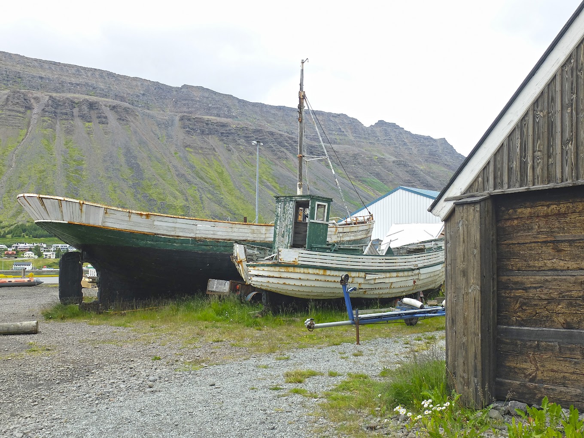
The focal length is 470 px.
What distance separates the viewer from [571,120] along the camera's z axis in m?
4.78

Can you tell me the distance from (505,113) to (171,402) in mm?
5396

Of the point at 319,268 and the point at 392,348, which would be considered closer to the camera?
the point at 392,348

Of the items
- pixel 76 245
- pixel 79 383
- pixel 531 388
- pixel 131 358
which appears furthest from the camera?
pixel 76 245

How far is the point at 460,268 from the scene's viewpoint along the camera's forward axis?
210 inches

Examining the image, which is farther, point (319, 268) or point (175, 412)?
point (319, 268)

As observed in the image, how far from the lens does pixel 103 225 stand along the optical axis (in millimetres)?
14773

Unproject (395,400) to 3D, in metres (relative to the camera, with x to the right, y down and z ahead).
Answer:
(1.22, 2.14, 5.54)

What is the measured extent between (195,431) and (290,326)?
22.0ft

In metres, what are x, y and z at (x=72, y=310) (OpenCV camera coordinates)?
(-6.67, 2.79, 14.32)

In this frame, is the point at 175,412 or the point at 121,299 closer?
the point at 175,412

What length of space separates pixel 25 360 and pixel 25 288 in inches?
739

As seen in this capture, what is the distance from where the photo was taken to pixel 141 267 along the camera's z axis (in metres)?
15.9

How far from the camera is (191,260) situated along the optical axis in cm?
1623

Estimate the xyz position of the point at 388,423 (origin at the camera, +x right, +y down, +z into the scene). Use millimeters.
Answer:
(1040, 2193, 5055)

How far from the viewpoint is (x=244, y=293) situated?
14.9 metres

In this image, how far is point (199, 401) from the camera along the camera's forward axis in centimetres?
616

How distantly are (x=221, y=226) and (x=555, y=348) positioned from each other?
1323cm

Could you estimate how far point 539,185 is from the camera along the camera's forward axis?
4891mm

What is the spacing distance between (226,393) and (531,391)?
379 cm

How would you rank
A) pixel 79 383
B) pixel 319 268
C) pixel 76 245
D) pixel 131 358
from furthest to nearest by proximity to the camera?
1. pixel 76 245
2. pixel 319 268
3. pixel 131 358
4. pixel 79 383

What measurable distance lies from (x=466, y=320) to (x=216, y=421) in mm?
3036

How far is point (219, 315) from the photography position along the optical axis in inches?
524
